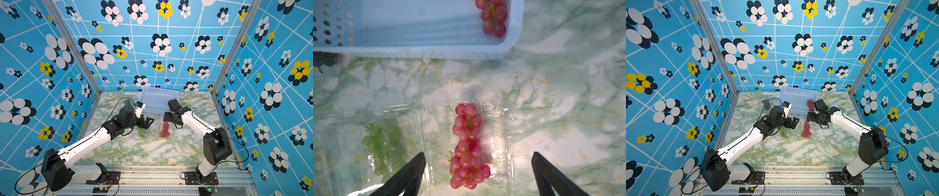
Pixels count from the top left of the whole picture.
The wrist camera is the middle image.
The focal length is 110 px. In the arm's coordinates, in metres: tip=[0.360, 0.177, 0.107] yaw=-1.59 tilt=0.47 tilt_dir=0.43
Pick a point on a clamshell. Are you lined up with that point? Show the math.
Clamshell: pixel (500, 135)
Where the gripper would land: (488, 124)
Error right in the image ~ 0.022 m
Error up in the image ~ -0.018 m
Image right, in the arm's axes = (cos(yaw), sin(yaw)) = (cos(-1.59), sin(-1.59)) = (-0.019, -1.000)
Image up, in the arm's axes = (-sin(yaw), cos(yaw)) = (1.000, -0.019)
Move = error right * image right + error up * image up = 0.022 * (-0.019, -1.000) + (-0.018) * (1.000, -0.019) = (-0.018, -0.022) m
Target = tip + move = (0.360, 0.177) + (-0.018, -0.022) = (0.342, 0.155) m
Distance to move = sqrt((-0.018)**2 + (-0.022)**2) = 0.028 m
Lined up (within 0.02 m)? 0.028 >= 0.02, so no
